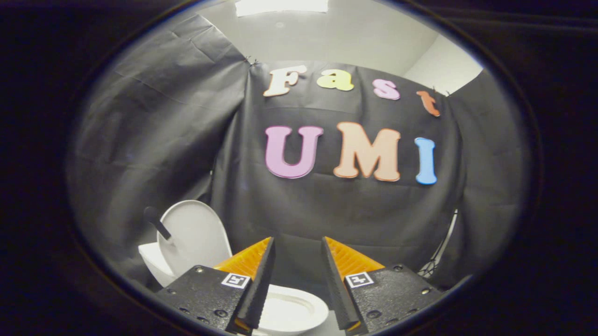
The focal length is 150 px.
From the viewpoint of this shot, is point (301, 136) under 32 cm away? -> nope
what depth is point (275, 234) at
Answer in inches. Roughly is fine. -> 26
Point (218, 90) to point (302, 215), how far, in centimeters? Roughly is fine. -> 99
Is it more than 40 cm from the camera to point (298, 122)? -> yep
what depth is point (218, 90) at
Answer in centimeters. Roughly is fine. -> 71
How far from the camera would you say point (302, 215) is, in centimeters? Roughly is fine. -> 66
